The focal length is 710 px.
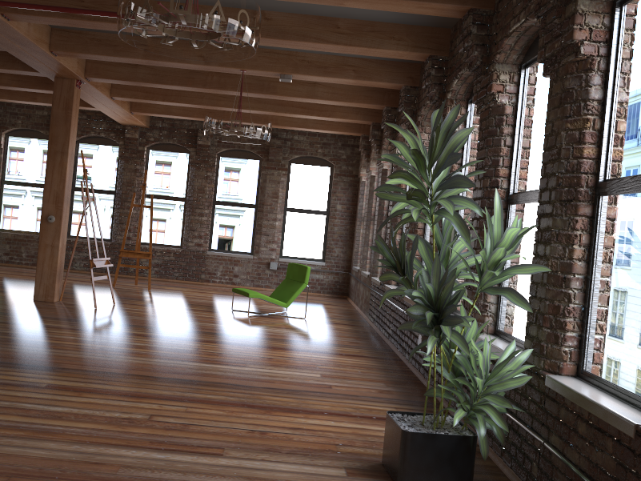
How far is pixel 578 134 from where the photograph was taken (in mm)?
3875

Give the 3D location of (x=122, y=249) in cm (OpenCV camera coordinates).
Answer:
(-350, 16, 1241)

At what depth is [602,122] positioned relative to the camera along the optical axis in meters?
3.82

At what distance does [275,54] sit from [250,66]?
33 centimetres

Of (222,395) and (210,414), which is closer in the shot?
(210,414)

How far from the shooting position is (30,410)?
450cm

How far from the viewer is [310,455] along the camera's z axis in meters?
4.23

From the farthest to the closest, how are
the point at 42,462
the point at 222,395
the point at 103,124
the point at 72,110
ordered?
the point at 103,124, the point at 72,110, the point at 222,395, the point at 42,462

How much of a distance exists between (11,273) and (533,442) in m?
11.3

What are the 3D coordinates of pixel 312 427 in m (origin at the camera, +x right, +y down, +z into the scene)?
(-0.06, 1.27, 4.83)

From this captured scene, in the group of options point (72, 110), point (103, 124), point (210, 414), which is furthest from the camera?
point (103, 124)

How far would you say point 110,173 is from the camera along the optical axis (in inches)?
572

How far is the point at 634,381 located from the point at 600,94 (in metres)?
1.51

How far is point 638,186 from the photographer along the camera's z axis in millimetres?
3393

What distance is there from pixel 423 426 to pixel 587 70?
2.16 meters

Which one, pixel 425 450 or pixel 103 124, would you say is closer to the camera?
pixel 425 450

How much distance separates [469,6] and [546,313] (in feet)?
8.51

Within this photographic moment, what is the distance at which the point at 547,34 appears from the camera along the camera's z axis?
13.8ft

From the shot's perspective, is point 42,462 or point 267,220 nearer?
point 42,462

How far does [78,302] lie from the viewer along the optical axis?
989cm

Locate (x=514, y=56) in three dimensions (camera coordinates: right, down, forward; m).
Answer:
(1.41, -1.34, 5.23)

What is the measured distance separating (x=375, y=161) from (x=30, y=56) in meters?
6.25

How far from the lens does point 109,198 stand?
47.6 ft
